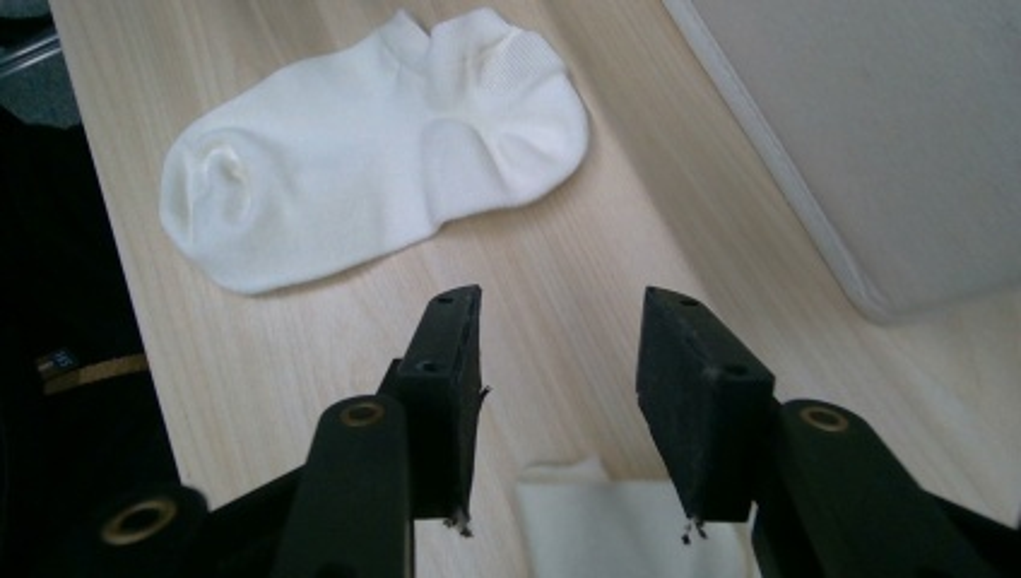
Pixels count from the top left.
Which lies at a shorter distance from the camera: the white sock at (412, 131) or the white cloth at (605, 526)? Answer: the white cloth
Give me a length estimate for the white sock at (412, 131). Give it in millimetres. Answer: 153mm
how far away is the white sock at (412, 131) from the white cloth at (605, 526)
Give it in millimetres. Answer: 148mm
